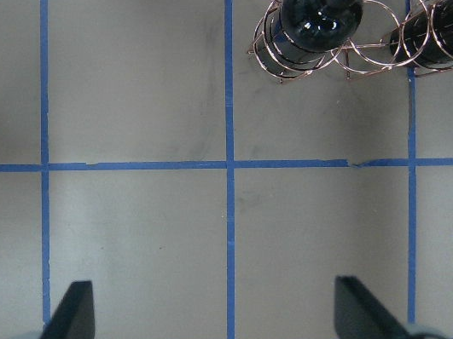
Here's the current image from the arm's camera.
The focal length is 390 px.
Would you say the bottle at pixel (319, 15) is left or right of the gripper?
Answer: For the bottle at pixel (319, 15), it's right.
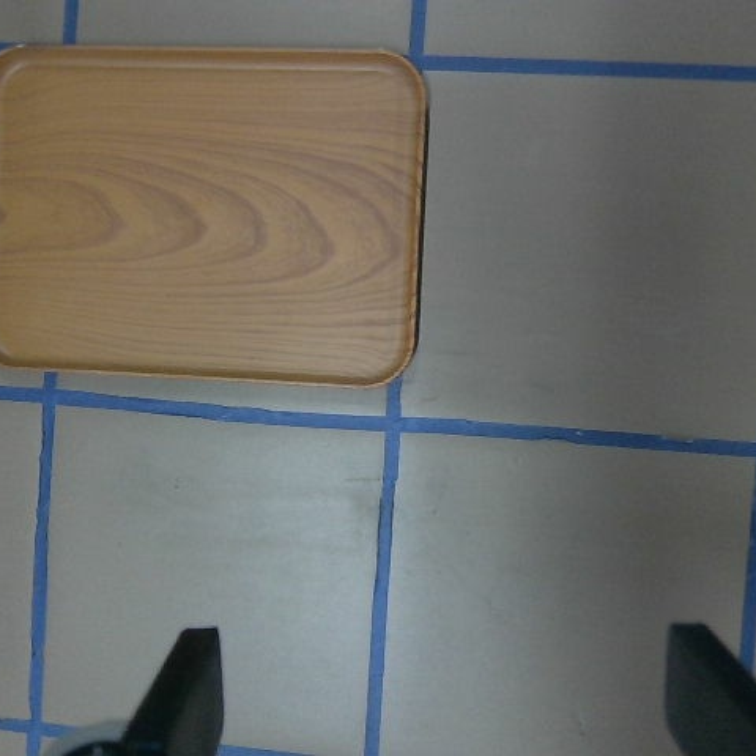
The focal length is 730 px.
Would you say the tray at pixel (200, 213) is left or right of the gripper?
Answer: For the tray at pixel (200, 213), it's left.
